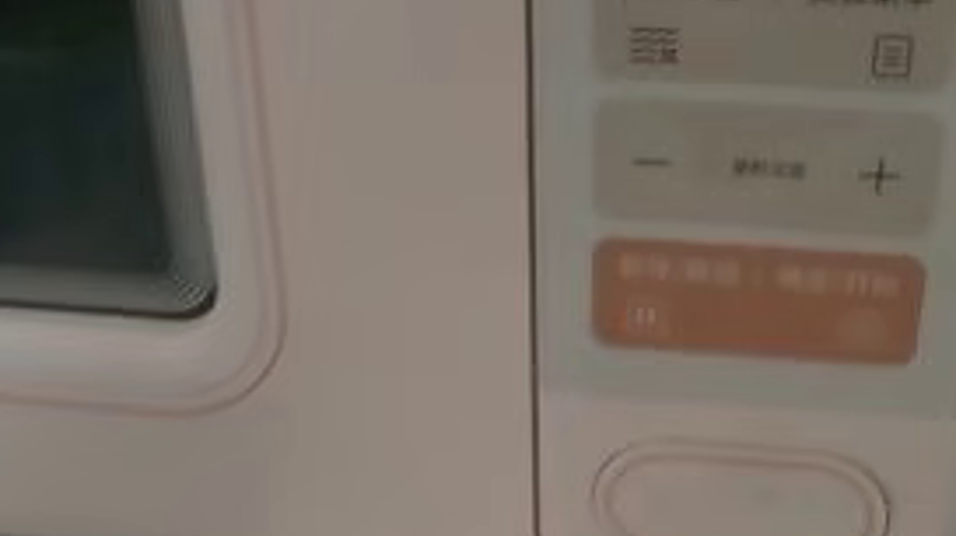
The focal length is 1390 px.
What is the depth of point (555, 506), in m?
0.274
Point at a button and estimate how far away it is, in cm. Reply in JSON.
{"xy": [684, 499], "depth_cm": 26.8}
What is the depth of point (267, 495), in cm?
28.5
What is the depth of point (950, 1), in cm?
21.6
